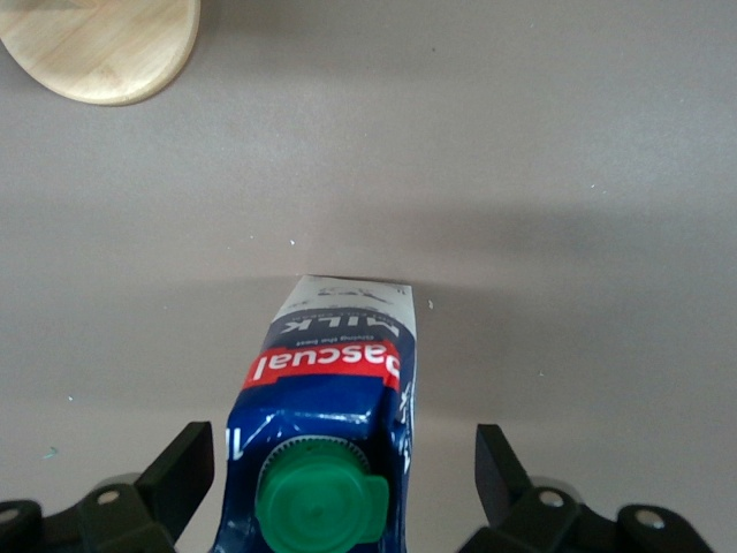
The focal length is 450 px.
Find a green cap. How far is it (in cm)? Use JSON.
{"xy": [320, 504], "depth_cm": 11.5}
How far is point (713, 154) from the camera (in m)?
0.283
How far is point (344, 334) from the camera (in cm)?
16.2
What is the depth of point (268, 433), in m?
0.121
